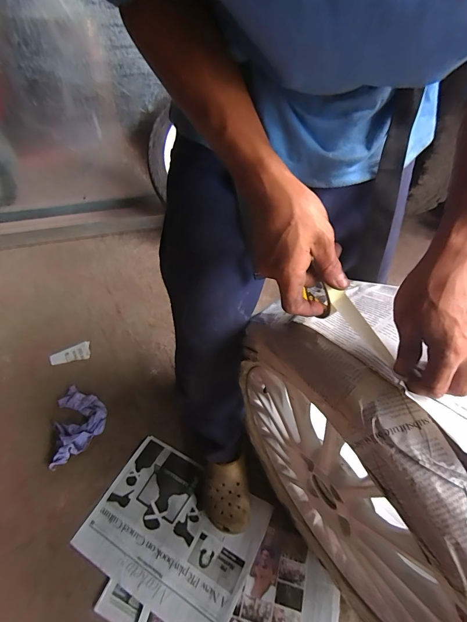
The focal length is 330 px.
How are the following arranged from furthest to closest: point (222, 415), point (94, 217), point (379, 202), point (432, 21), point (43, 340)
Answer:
point (94, 217) > point (43, 340) > point (222, 415) > point (379, 202) > point (432, 21)

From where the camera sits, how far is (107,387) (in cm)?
100.6

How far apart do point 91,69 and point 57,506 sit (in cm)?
161.7

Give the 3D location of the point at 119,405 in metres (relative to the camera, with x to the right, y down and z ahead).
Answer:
(-0.335, 0.280, 0.967)

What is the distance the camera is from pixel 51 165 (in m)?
1.556

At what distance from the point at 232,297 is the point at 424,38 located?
12.62 inches

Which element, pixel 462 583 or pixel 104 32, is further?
pixel 104 32

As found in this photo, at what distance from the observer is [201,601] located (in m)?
0.662

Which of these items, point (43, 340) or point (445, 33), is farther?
point (43, 340)

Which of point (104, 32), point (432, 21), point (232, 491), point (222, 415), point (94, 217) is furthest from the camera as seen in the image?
point (94, 217)

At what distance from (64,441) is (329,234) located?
884mm

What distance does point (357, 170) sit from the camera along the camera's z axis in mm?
400

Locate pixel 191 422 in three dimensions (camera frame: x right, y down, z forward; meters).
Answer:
(-0.080, 0.215, 0.633)

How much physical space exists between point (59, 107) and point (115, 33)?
38.4 centimetres

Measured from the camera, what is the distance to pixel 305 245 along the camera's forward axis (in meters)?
0.265

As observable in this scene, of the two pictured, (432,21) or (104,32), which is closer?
(432,21)

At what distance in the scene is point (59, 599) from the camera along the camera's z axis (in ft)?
2.187

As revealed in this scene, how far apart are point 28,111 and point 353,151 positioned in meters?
1.611

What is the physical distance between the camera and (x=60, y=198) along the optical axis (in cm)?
161.8

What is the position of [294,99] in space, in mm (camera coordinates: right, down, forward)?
(62, -213, 330)

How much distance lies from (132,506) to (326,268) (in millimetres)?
774

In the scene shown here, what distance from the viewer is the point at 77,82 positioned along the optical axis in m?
1.400

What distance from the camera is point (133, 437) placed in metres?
0.907
